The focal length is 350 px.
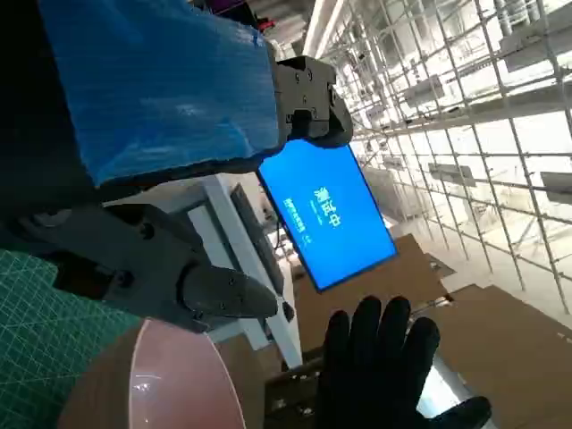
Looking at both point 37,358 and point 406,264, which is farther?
point 406,264

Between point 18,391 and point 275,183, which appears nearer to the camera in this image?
point 18,391

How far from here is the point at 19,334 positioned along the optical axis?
255 mm

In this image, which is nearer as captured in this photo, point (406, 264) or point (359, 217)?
point (359, 217)

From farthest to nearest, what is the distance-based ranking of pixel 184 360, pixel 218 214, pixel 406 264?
1. pixel 406 264
2. pixel 218 214
3. pixel 184 360

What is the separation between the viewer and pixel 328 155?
1.20m

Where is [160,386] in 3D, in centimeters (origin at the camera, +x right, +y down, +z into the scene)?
(-11.0, 15.0, 30.6)

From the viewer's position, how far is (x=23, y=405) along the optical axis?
0.24 meters

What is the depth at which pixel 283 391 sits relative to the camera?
2246 mm

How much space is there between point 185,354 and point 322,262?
95.6 cm

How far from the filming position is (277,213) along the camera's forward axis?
122.6 cm

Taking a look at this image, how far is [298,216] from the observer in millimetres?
1223

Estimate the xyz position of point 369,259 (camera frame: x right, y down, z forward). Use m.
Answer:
(0.301, 0.153, 1.245)

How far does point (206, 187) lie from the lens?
1058 mm

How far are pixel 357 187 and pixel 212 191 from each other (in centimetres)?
49.8

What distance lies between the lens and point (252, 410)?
84.89 inches

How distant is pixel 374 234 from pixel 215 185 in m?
0.58

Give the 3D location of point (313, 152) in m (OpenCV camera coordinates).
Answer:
(0.097, -0.219, 1.196)

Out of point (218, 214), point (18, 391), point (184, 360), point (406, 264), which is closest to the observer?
point (18, 391)

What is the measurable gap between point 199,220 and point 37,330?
0.80 metres

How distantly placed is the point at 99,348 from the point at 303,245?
93.9 cm

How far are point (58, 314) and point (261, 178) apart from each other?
94.3cm

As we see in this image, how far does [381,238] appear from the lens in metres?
1.24
